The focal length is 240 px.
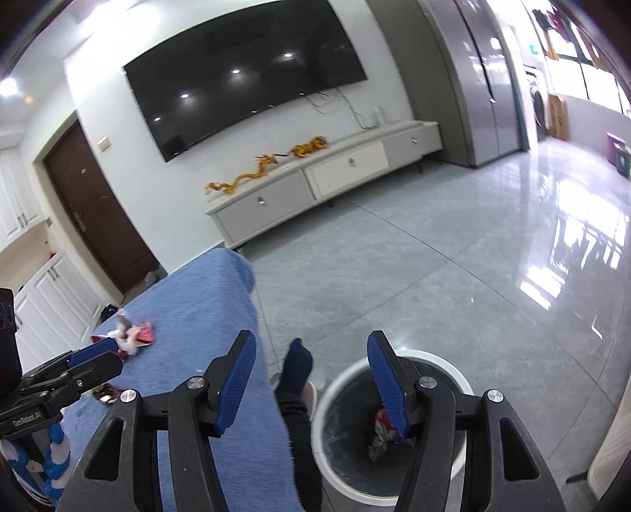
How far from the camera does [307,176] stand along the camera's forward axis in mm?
1418

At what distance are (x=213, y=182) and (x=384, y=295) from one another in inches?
51.80

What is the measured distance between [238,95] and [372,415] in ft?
5.695

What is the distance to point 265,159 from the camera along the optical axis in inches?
56.69

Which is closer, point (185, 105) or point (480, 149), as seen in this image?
point (185, 105)

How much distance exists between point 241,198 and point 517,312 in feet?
4.775

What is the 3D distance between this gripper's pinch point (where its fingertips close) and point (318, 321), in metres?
0.806

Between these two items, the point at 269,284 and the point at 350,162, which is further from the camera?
the point at 350,162

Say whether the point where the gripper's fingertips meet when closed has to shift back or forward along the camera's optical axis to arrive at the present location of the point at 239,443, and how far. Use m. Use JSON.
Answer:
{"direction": "forward", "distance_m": 0.064}

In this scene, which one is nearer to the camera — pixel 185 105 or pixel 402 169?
pixel 185 105

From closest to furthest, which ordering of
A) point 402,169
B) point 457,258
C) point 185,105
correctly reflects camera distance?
point 457,258, point 185,105, point 402,169

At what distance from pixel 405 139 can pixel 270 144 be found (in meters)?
0.963

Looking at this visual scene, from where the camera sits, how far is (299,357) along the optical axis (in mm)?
609

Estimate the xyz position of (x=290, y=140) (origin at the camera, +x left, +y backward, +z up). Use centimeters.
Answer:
(14.8, -151.7, 93.8)

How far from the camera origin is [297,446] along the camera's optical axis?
386 mm

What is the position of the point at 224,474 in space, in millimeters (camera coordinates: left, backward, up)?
(83, -161, -191)

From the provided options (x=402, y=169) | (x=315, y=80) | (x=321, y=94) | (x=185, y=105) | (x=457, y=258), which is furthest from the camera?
(x=402, y=169)

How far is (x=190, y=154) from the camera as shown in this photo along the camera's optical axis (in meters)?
1.335

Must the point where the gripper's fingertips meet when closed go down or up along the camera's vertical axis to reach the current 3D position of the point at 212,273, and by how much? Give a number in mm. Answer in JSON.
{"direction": "up", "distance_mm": 38}

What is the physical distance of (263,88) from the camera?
3.987ft

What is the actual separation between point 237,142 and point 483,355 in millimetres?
1736

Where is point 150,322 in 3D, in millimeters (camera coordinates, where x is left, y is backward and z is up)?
(346, -432, -104)

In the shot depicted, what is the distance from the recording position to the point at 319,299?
1017 mm

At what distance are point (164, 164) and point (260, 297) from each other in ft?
3.752

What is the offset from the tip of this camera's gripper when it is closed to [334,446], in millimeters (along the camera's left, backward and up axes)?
(-36, -191, -242)

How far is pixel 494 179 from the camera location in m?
1.242

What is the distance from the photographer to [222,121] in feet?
4.114
